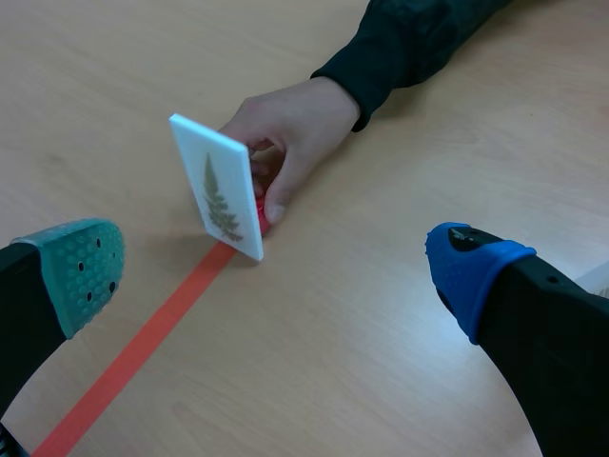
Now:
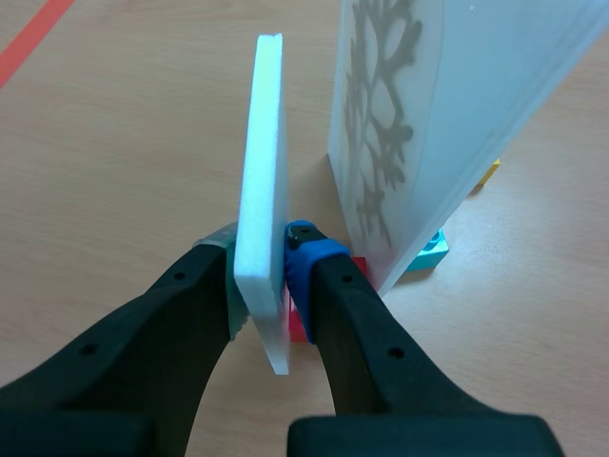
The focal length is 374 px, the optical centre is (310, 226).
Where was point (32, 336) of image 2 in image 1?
[323, 363]
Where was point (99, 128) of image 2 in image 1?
[373, 220]
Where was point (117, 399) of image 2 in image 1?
on the gripper
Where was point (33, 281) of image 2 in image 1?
[325, 324]
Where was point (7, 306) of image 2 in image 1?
[308, 336]
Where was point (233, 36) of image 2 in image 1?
[478, 169]
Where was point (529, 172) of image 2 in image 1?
out of view
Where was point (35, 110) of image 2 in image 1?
[329, 192]
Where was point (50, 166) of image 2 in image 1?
[339, 240]
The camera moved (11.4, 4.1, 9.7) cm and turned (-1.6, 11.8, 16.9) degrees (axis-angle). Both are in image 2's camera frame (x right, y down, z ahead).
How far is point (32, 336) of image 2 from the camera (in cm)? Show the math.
Same point in image 1: (323, 363)
Lens distortion: small
Without the rotation = (323, 363) rotated by (1.6, -11.8, -16.9) degrees = (285, 353)
Disparity in x = 285 - 32 = 253 px
Pixels from centre = 285 - 310 = -25 px
Depth = (focal length * move right - pixels from centre * move ahead) / disparity = (374 * 11.4 - (-25) * 9.7) / 253 = (4263.6 - (-242.5)) / 253 = 4506.1 / 253 = 17.8 cm
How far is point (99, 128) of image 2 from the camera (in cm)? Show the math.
Same point in image 1: (373, 220)
Lens distortion: small
Without the rotation = (373, 220) rotated by (1.6, -11.8, -16.9) degrees = (291, 203)
Disparity in x = 291 - 99 = 192 px
Pixels from centre = 291 - 310 = -19 px
Depth = (focal length * move right - pixels from centre * move ahead) / disparity = (374 * 11.4 - (-19) * 9.7) / 192 = (4263.6 - (-184.3)) / 192 = 4447.9 / 192 = 23.2 cm
